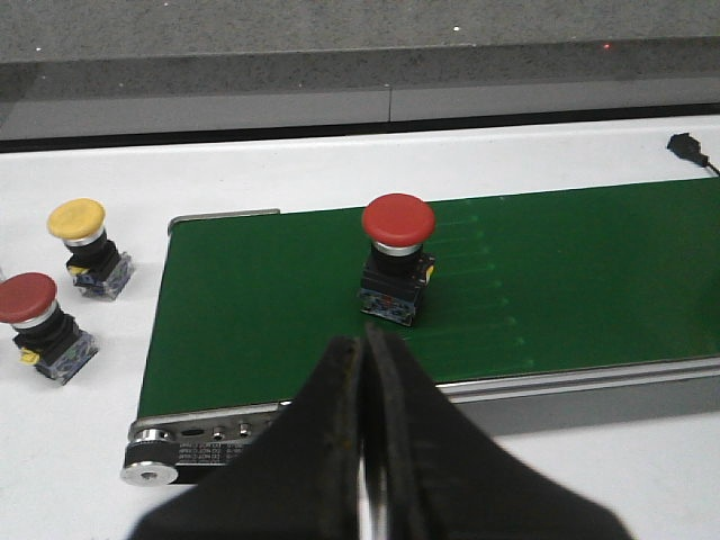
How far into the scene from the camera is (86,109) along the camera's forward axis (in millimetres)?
543

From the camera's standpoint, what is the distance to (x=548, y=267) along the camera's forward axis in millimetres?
364

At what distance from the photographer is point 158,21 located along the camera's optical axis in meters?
0.55

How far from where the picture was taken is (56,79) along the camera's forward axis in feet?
1.69

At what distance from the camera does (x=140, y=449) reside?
280 mm

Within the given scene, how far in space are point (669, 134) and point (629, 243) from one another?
0.27 meters

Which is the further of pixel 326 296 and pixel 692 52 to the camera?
pixel 692 52

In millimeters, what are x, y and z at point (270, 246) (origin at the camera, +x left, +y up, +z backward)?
(62, -1, -379)

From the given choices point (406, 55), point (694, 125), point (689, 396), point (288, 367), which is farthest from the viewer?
point (694, 125)

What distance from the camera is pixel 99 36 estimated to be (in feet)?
1.73

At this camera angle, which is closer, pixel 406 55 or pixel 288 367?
pixel 288 367

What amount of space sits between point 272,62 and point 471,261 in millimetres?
282

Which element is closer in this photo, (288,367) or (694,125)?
(288,367)

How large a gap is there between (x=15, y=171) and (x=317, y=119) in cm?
30.0

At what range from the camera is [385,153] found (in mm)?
561

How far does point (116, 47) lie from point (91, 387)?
1.022ft

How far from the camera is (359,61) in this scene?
0.52m

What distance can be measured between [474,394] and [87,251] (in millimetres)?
287

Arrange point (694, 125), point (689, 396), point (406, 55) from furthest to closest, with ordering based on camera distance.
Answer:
point (694, 125)
point (406, 55)
point (689, 396)

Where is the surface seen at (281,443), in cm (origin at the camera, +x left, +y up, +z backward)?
(1.1, -2.7, -7.5)

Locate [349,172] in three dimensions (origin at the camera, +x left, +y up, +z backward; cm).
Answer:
(1.1, 7.1, -54.0)

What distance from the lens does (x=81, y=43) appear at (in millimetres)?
518

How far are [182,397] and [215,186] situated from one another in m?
0.27
